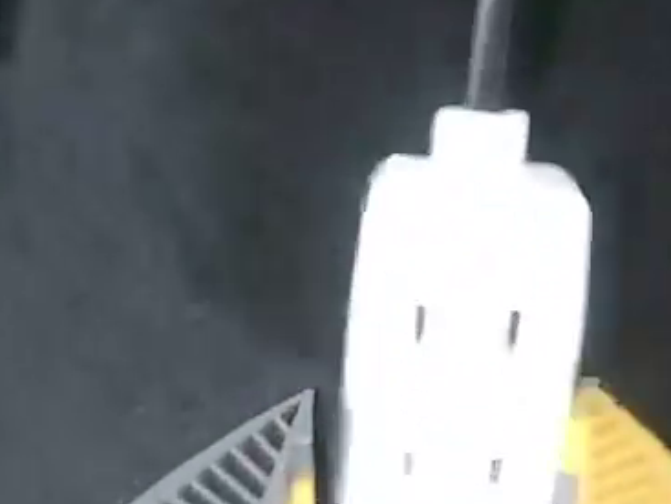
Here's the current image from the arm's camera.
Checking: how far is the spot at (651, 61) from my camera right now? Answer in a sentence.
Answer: Relative to the camera, the spot at (651, 61) sits at a depth of 0.112 m.
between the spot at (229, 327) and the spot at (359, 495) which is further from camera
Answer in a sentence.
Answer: Of the two, the spot at (229, 327) and the spot at (359, 495), the farther is the spot at (229, 327).
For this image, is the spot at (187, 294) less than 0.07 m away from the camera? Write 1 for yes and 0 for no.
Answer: 0
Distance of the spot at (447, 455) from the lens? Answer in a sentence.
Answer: Relative to the camera, the spot at (447, 455) sits at a depth of 0.106 m.
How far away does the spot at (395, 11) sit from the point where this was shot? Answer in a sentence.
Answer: The distance from the camera to the spot at (395, 11) is 0.113 m.
